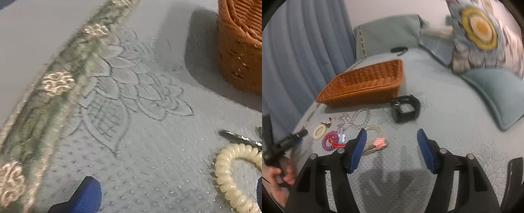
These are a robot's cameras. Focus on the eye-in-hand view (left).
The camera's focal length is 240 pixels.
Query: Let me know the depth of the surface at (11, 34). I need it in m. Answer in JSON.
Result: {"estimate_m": 0.220}
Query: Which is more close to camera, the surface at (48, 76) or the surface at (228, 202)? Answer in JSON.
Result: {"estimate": "surface at (228, 202)"}
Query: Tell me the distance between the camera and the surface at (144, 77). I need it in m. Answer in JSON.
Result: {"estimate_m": 0.200}
